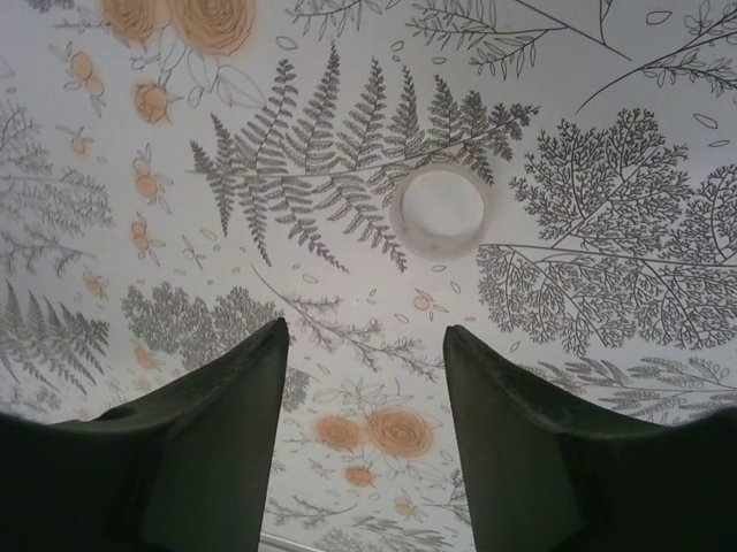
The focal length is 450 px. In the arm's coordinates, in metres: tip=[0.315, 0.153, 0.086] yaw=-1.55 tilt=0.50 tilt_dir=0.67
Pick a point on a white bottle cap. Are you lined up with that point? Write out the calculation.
White bottle cap: pixel (438, 209)
Spot straight below the gripper: (416, 249)
Gap right in the image ≈ 0.008 m
Gap up in the image ≈ 0.021 m
Image right, in the arm's axes = (cos(yaw), sin(yaw)) = (cos(-1.55), sin(-1.55)) = (0.021, -1.000)
Image up, in the arm's axes = (-sin(yaw), cos(yaw)) = (1.000, 0.021)
Move = gap right × image right + gap up × image up = 0.008 × (0.021, -1.000) + 0.021 × (1.000, 0.021) = (0.021, -0.008) m
Goal = tip + move = (0.315, 0.153) + (0.021, -0.008) = (0.336, 0.145) m
Length of the move = √(0.021² + (-0.008)²) = 0.022 m
Lined up (within 0.02 m)? 0.022 ≥ 0.02, so no
